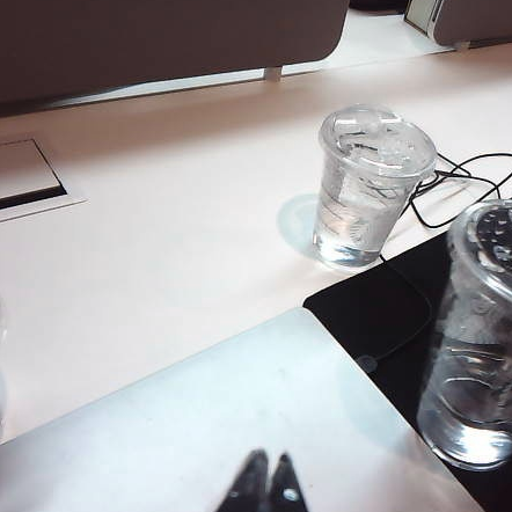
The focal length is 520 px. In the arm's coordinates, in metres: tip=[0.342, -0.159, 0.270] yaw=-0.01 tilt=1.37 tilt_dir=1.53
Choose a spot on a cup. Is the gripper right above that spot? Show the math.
Cup: at (380, 155)
Going straight down, the gripper lands: below the picture
Error right in the picture ≈ 0.069 m
Error up in the picture ≈ 0.327 m
Picture right, in the arm's axes = (cos(yaw), sin(yaw)) = (cos(-0.01), sin(-0.01)) = (1.000, -0.010)
Picture up, in the arm's axes = (-sin(yaw), cos(yaw)) = (0.010, 1.000)
Move = error right · picture right + error up · picture up = 0.069 · (1.000, -0.010) + 0.327 · (0.010, 1.000) = (0.072, 0.326) m
Target = tip + move = (0.342, -0.159) + (0.072, 0.326) = (0.414, 0.167) m
Distance to move = √(0.072² + 0.326²) = 0.334 m
Lined up (within 0.02 m)? 0.334 ≥ 0.02, so no
